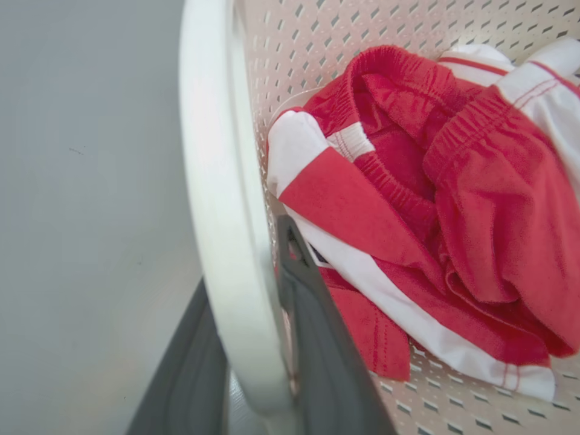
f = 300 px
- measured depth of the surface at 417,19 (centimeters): 17.1
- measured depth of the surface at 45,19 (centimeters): 19.3
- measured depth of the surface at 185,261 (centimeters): 21.2
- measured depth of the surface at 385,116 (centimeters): 17.0
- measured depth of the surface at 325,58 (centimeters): 16.3
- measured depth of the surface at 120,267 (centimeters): 20.2
